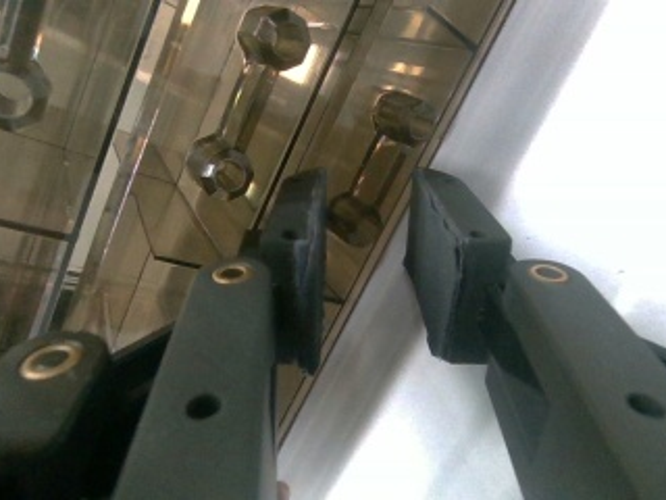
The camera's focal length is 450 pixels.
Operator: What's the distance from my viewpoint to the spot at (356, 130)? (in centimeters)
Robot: ~9.9 cm.
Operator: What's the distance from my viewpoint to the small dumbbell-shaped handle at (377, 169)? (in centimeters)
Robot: ~10.4 cm.
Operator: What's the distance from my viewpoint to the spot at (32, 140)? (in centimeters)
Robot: ~7.2 cm.
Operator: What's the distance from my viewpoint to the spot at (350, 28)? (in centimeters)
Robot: ~8.9 cm.
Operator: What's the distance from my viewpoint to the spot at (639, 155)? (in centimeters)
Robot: ~7.7 cm.
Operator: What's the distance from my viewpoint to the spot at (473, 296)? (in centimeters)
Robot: ~7.5 cm.
